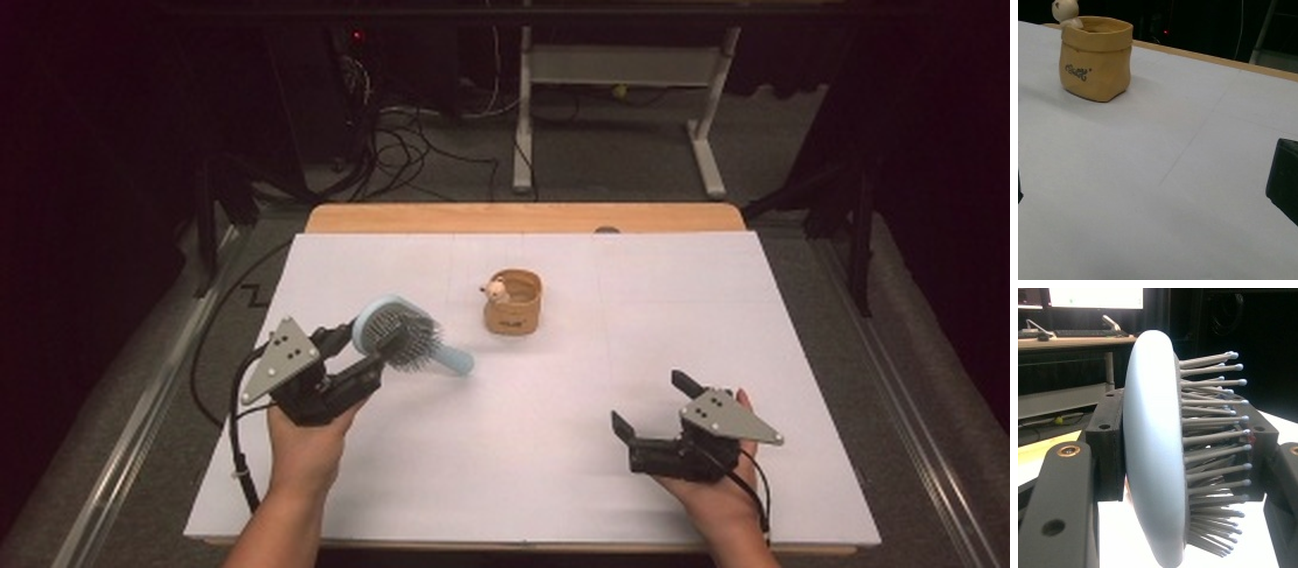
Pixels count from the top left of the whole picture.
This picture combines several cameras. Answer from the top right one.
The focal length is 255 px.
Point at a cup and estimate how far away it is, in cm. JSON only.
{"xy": [1096, 56], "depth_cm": 25.9}
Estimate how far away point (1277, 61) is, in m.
1.469
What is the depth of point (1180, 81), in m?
0.346
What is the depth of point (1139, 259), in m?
0.144
